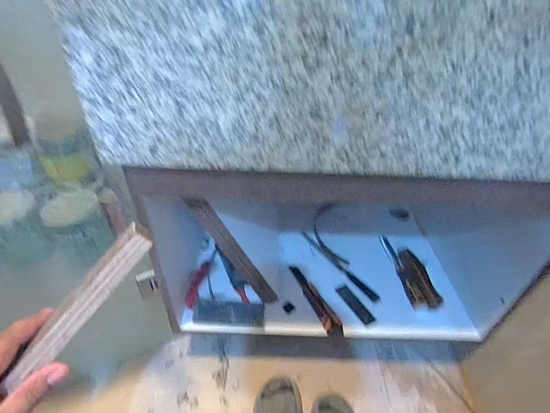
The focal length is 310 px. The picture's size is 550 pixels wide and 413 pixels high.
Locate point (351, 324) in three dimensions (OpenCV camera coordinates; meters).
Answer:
(0.192, 0.297, 0.781)

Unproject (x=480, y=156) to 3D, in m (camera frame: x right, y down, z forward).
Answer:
(0.283, -0.069, 0.427)

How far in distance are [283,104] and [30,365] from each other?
1.206 feet

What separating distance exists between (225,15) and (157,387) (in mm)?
872

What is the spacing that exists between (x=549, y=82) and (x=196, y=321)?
78.8cm

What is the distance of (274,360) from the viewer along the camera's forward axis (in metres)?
0.861

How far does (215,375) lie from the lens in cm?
83.7

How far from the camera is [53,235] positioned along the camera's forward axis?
1113 millimetres

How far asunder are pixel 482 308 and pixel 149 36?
91.6cm

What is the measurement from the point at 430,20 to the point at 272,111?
0.195 metres

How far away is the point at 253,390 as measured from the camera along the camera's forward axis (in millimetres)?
802

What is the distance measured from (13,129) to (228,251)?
1.475 feet

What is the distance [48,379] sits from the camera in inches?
10.73

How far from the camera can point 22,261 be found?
1.092 metres

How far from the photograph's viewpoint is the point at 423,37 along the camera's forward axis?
0.337 m

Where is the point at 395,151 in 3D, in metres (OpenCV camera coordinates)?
(0.164, -0.075, 0.423)

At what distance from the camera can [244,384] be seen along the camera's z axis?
0.816 m

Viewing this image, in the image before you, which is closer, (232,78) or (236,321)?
(232,78)

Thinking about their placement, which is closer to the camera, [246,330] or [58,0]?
[58,0]

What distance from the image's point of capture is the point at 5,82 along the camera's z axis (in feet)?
0.973

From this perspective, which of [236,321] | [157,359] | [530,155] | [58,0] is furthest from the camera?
[157,359]

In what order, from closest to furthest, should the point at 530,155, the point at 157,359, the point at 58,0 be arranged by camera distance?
1. the point at 58,0
2. the point at 530,155
3. the point at 157,359

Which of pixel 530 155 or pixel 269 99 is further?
pixel 530 155
